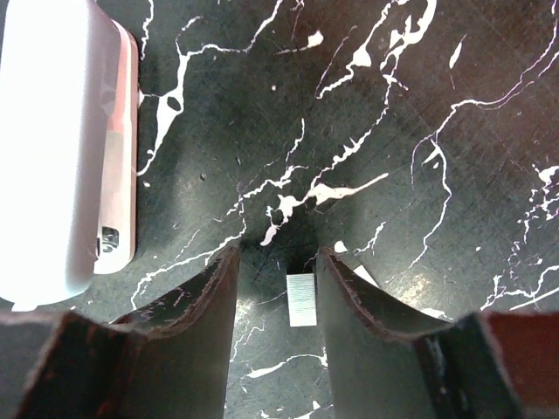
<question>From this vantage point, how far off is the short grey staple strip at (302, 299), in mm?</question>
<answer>159 mm.</answer>
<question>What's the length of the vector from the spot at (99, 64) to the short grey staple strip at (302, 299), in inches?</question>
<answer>It's about 4.9 in.</answer>
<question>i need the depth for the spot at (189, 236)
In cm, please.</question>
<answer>Somewhere near 15.8 cm.</answer>
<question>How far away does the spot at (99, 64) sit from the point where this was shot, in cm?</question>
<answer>Roughly 11.4 cm.</answer>
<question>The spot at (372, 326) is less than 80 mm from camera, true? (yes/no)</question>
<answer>yes</answer>
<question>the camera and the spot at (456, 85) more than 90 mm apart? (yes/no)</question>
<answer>yes</answer>
